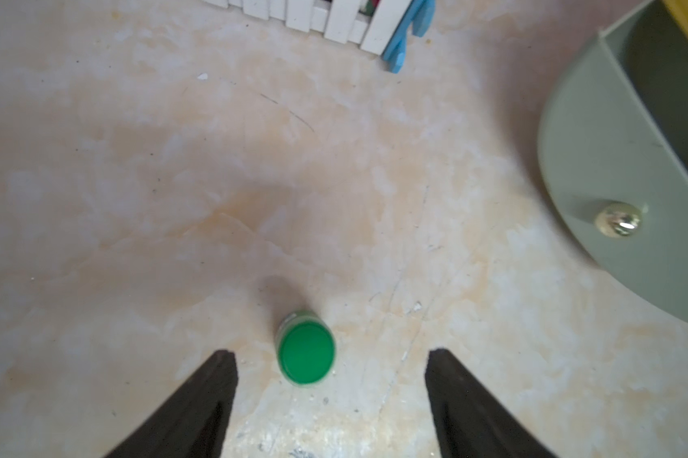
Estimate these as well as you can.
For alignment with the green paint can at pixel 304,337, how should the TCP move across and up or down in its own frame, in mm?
Left by 13 millimetres and down by 38 millimetres
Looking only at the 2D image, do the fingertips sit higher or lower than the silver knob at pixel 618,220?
Lower
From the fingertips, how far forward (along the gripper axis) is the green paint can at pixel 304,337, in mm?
Approximately 43 millimetres
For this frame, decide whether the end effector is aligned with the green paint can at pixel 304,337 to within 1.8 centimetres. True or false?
False
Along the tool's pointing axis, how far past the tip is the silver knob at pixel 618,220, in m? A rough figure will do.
Approximately 0.10 metres
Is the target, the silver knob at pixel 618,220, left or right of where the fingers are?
Right
